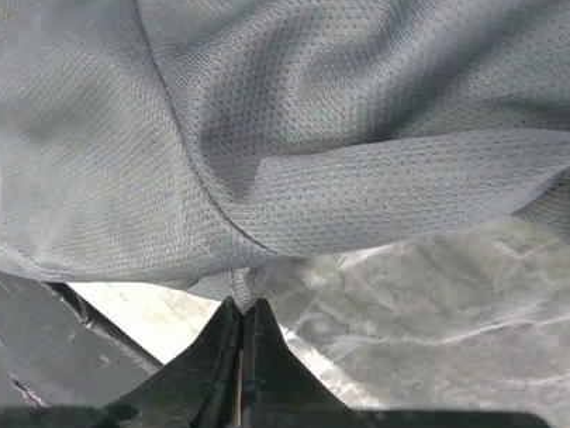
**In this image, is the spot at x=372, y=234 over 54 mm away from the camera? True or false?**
true

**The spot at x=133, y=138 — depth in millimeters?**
In camera coordinates, the spot at x=133, y=138 has a depth of 121 mm.

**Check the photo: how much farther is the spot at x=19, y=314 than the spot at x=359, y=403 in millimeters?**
The spot at x=19, y=314 is more remote from the camera than the spot at x=359, y=403 by 56 mm.

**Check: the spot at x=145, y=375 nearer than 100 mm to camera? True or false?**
false

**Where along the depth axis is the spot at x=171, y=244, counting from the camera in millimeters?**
In camera coordinates, the spot at x=171, y=244 has a depth of 117 mm.

